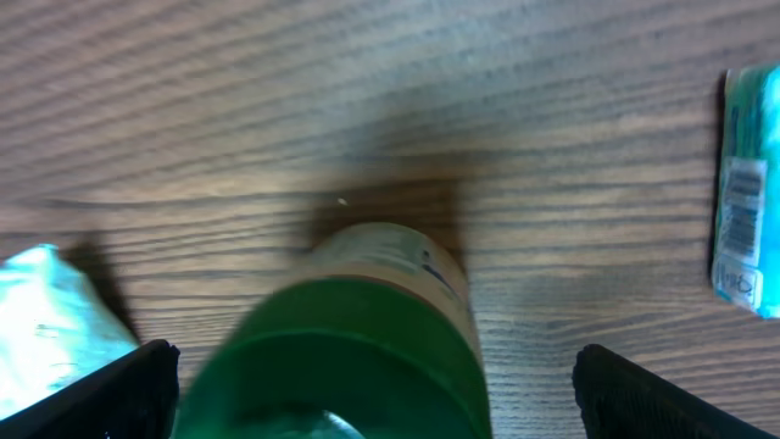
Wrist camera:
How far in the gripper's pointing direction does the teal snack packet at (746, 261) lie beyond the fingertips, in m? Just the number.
0.033
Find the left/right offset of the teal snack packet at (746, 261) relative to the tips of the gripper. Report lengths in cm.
right by 11.0
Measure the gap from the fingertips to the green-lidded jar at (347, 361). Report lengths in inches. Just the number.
1.2
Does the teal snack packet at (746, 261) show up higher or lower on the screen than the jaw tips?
higher
